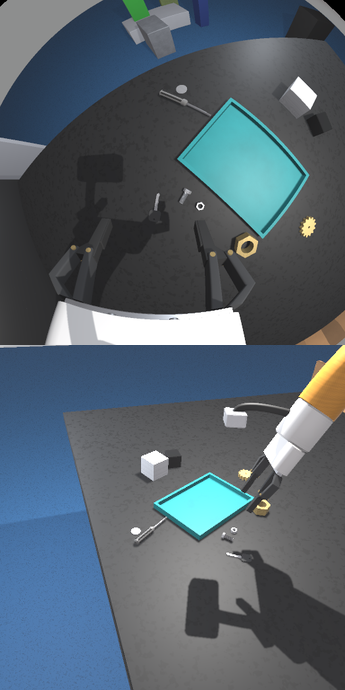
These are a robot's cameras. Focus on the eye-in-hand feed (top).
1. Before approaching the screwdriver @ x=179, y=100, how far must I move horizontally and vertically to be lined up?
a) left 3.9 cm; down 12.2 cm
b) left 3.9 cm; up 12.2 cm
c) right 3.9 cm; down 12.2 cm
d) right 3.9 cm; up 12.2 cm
d)
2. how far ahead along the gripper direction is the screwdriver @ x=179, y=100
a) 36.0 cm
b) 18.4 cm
b)
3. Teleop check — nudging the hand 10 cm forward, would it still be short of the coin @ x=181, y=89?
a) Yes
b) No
a)
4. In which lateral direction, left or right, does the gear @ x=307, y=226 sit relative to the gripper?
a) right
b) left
a)
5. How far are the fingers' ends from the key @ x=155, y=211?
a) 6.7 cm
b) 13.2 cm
b)
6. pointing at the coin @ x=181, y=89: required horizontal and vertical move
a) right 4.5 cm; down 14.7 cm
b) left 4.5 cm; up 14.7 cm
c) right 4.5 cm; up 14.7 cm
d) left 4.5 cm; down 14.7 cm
c)
